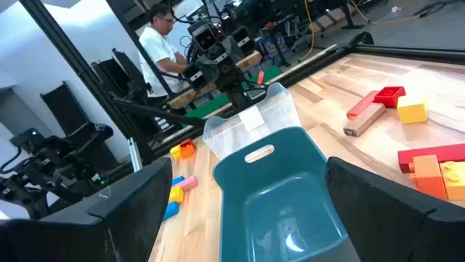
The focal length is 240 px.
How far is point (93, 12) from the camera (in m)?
3.368
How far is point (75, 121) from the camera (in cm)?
377.4
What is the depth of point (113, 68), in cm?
244.7
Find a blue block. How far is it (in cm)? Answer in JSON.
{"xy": [178, 179], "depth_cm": 54.5}
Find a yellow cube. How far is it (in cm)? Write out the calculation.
Pixel: (412, 111)
Edges: (410, 96), (413, 122)
Apparent size = sqrt((413 - 410)**2 + (122 - 96)**2) = 26 px
True size ~ 3.8 cm
Distance = focal length * true size / apparent size = 240 * 3.8 / 26 = 35.1 cm
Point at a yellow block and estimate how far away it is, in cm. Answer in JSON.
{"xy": [453, 168], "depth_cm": 22.5}
